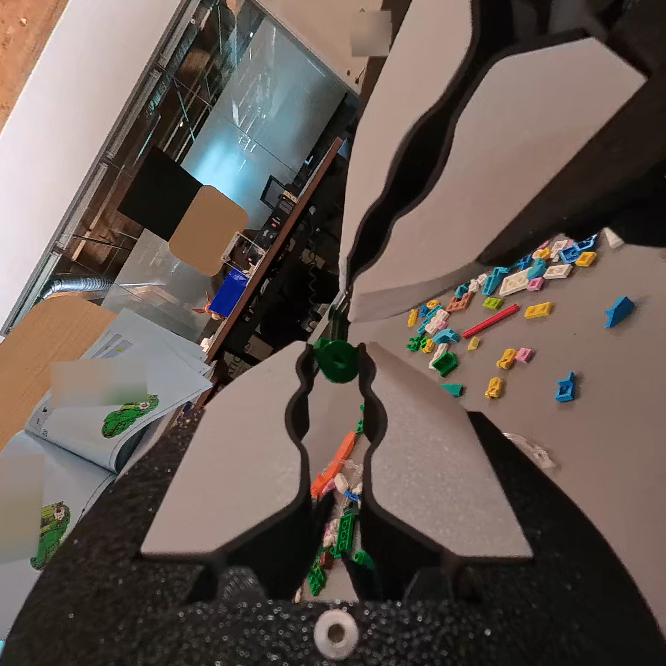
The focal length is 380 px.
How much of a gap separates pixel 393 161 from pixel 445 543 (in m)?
0.099

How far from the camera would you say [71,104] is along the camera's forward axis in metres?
3.383

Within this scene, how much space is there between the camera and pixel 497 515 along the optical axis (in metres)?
0.066

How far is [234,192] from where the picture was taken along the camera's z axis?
3841mm

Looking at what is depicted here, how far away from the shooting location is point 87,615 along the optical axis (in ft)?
0.165

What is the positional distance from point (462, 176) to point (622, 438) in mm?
143

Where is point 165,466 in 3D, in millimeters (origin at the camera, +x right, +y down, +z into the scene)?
(-35, 28, 76)

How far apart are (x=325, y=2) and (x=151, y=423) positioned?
15.009 feet

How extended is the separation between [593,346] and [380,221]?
15.1 cm

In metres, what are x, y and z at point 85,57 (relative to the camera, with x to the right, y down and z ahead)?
(-2.036, -2.232, 3.367)

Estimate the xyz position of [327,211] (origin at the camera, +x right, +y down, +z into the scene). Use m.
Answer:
(-0.026, -0.561, 1.851)

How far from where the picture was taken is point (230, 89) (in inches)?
147.21

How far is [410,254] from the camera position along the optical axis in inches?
4.27

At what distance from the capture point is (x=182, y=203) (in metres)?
1.647

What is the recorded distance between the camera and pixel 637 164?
7.0 cm

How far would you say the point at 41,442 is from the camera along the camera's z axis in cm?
43.0

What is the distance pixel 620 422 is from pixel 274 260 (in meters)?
1.791
